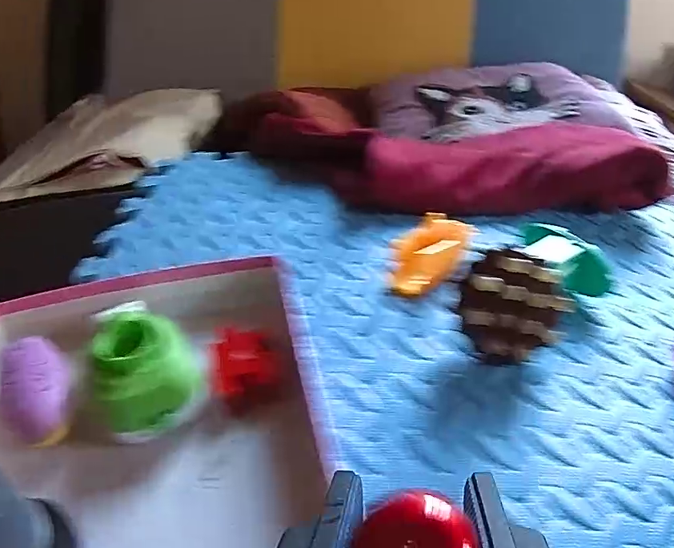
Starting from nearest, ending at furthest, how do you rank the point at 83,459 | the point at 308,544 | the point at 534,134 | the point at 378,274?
the point at 308,544
the point at 83,459
the point at 378,274
the point at 534,134

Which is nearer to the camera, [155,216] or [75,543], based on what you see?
[75,543]

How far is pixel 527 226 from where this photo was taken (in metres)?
0.325

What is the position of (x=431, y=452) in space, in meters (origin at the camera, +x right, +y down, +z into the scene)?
(0.042, 0.080, 0.208)

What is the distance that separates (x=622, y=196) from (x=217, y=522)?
424 millimetres

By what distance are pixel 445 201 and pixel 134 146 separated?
399 millimetres

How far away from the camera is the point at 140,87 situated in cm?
92.4

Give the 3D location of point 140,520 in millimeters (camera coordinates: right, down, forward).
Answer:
(-86, 97, 175)

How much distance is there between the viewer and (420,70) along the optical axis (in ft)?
3.015

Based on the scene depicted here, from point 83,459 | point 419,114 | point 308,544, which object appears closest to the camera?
point 308,544

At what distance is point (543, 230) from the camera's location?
31.4 cm

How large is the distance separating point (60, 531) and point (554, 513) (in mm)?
212

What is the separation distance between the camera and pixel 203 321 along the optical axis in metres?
0.273

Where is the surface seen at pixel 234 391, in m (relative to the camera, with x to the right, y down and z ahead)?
(-0.047, 0.052, 0.216)

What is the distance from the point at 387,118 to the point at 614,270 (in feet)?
1.839

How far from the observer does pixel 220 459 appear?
0.201m

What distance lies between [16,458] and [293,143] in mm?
361

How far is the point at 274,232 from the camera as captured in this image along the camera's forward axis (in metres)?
0.361

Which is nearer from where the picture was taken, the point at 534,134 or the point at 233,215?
the point at 233,215

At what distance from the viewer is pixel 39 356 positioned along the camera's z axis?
217mm

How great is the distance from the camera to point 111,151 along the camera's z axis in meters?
0.542

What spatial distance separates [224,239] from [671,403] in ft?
1.042

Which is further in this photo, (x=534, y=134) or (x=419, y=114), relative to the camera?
(x=419, y=114)
